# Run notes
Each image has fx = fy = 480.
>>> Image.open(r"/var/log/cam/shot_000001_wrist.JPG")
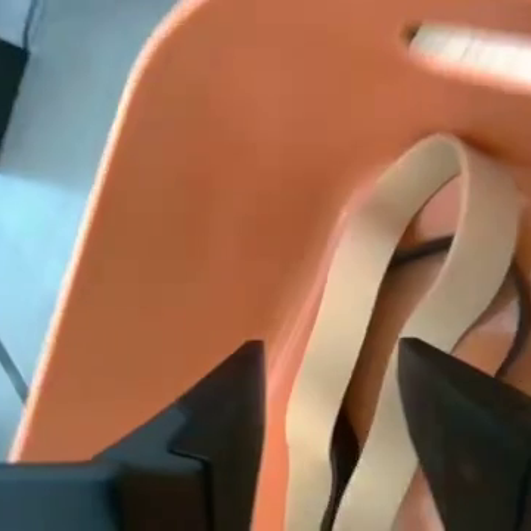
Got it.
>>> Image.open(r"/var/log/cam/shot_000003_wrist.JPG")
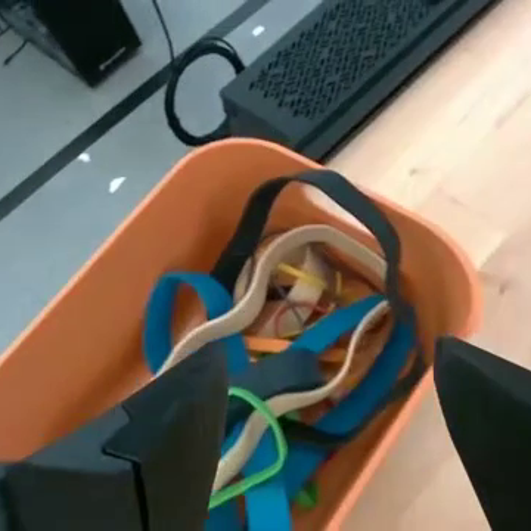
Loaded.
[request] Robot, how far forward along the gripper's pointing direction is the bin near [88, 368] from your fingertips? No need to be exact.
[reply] 4in forward.
